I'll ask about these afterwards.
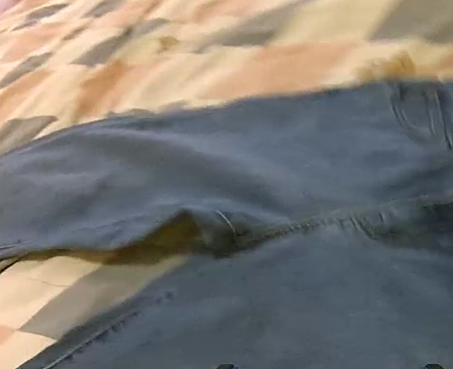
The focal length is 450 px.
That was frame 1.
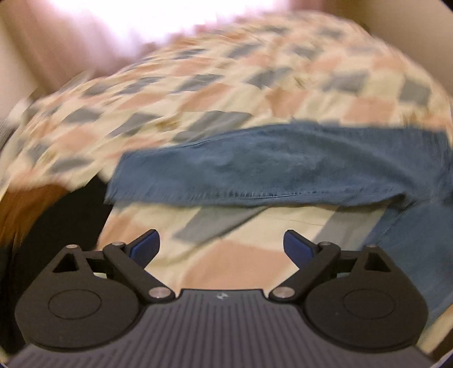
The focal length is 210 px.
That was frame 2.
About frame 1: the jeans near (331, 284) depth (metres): 0.34
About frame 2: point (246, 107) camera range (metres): 0.53
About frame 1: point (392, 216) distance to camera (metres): 0.37
